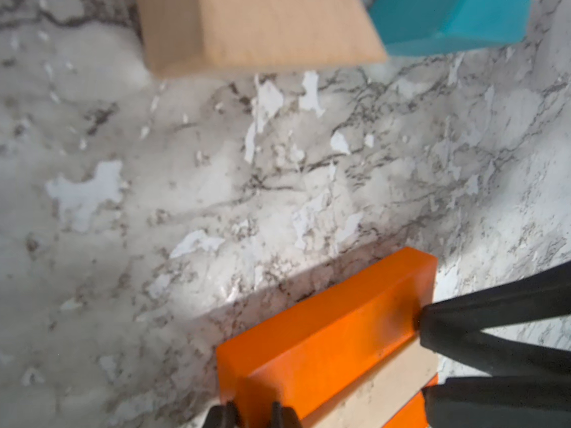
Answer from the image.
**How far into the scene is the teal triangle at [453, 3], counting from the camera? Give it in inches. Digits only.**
3.0

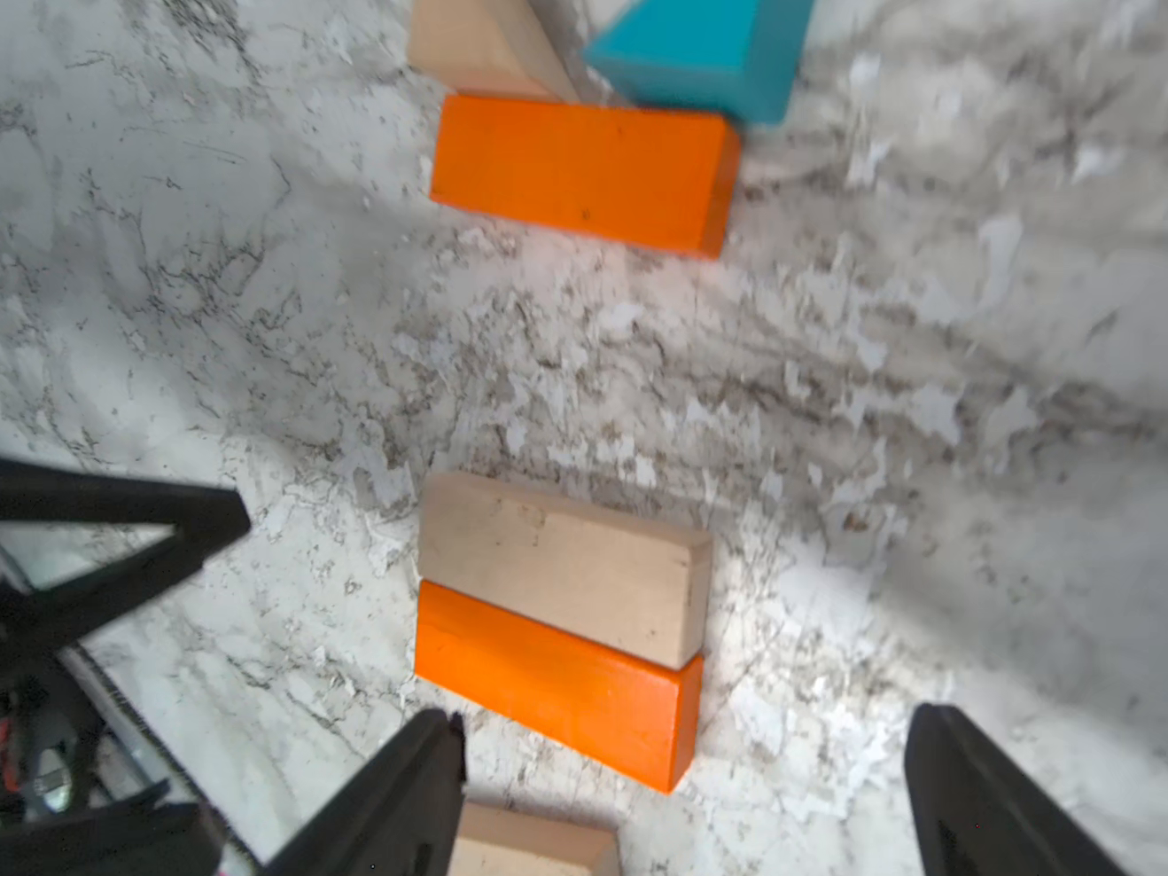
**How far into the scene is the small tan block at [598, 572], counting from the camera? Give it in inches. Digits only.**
6.0

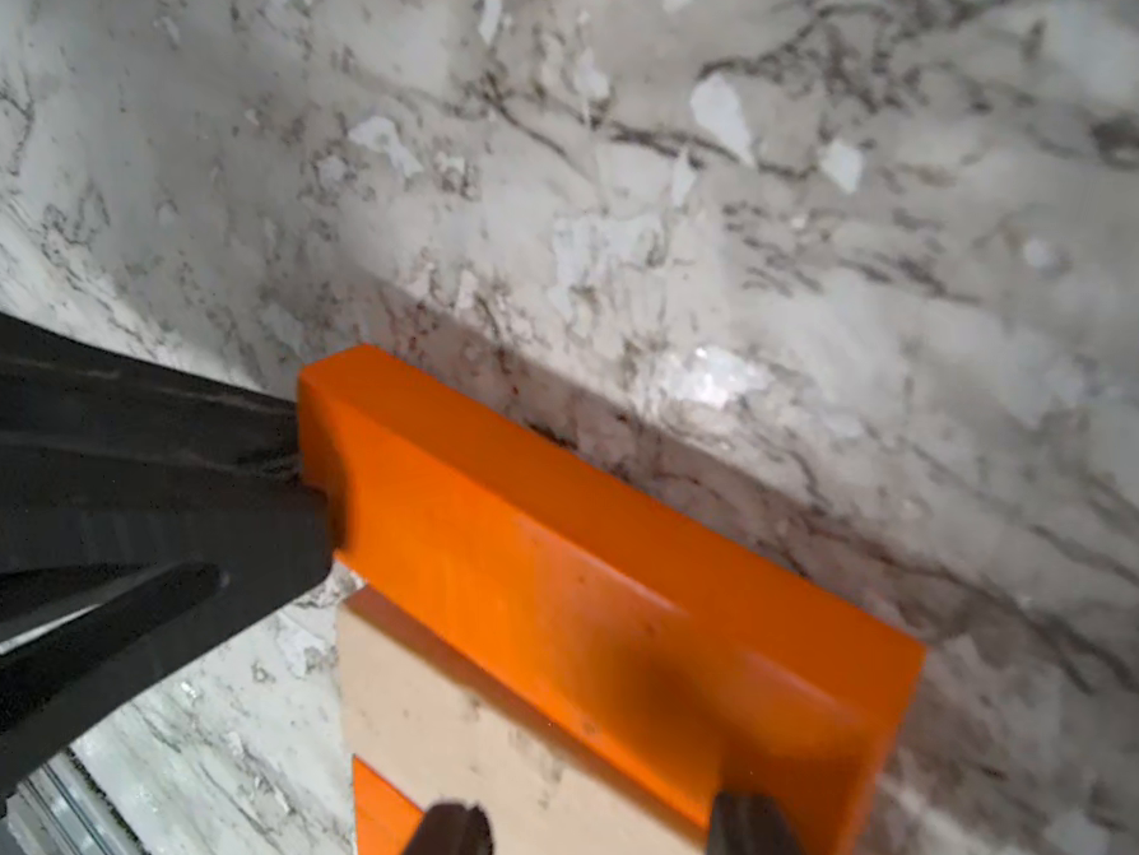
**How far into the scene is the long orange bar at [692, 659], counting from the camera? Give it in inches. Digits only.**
3.6

